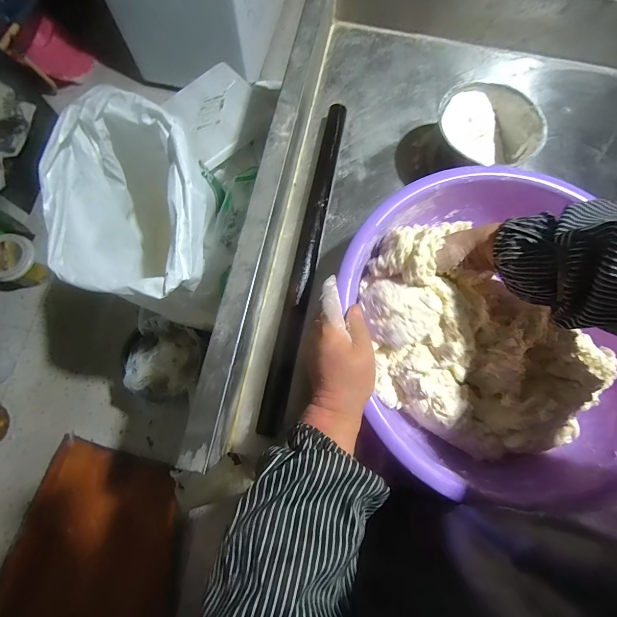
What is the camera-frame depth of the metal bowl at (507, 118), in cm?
49.5
